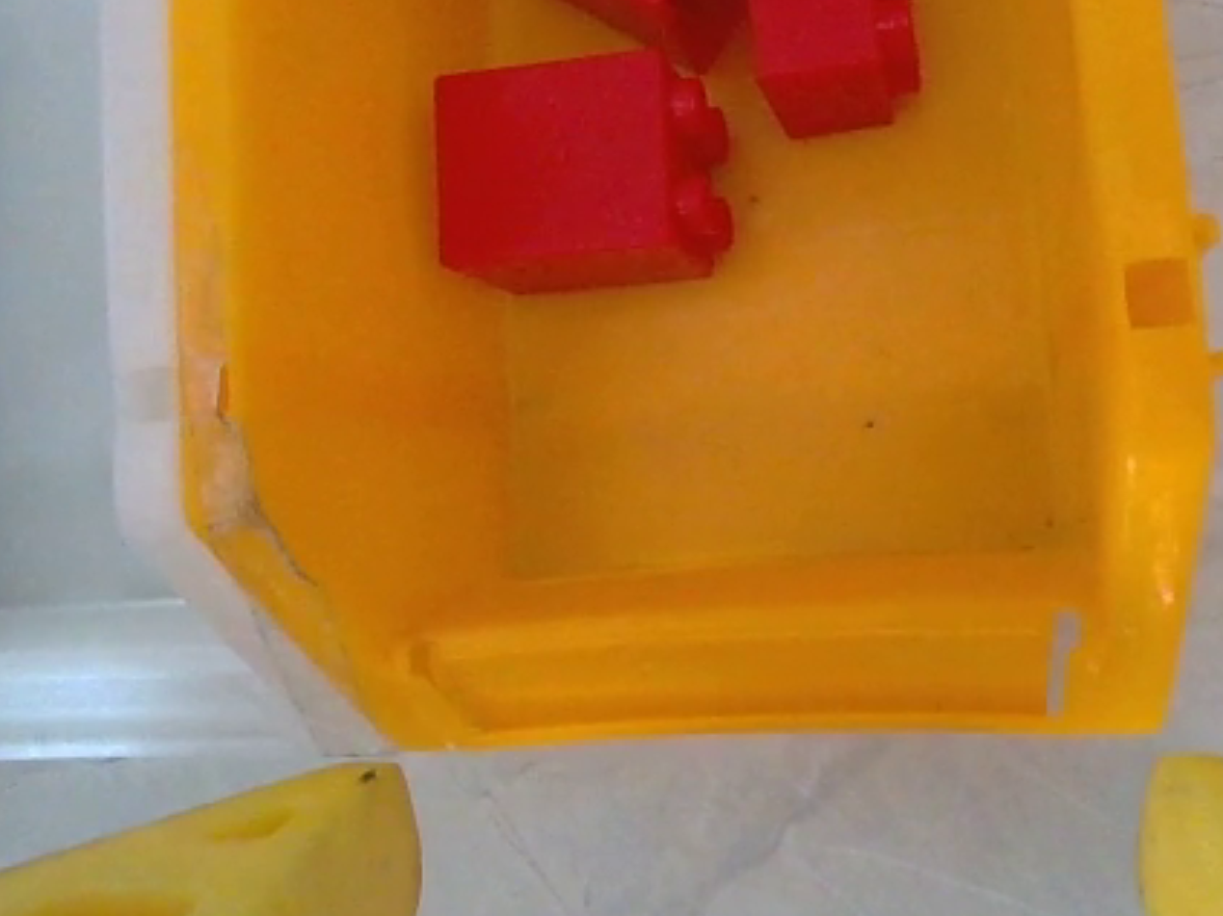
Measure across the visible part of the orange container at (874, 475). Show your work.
Physical size ≈ 12.0 cm
Opposite edges: (175, 222), (1190, 205)
Apparent size = sqrt((1190 - 175)^2 + (222 - 205)^2) = 1015 px
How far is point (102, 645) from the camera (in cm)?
18.1
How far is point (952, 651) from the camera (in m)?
0.157
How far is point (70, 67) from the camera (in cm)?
23.8
